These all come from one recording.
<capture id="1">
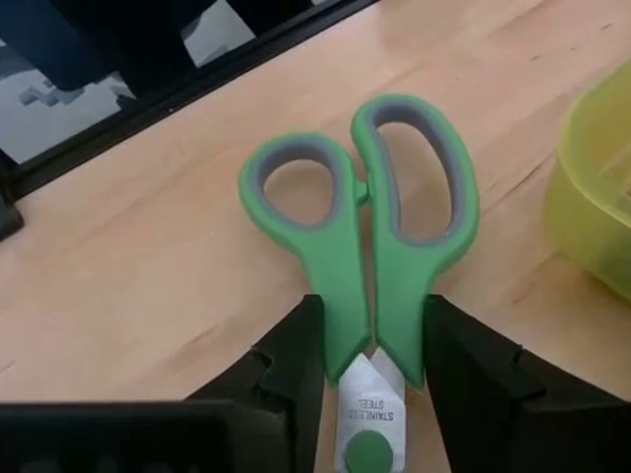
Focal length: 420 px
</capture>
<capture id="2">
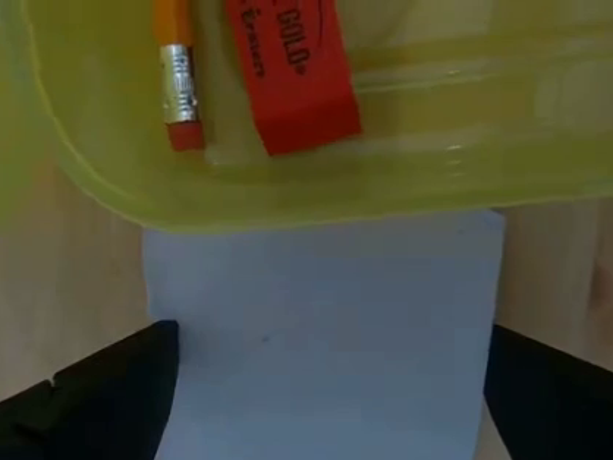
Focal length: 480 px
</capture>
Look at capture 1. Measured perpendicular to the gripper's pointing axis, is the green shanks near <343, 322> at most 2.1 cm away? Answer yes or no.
Yes.
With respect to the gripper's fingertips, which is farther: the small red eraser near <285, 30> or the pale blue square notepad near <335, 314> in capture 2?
The small red eraser.
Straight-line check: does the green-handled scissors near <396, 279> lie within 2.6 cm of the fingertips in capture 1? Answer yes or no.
Yes.
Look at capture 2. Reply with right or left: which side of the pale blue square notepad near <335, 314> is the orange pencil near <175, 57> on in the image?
Left.
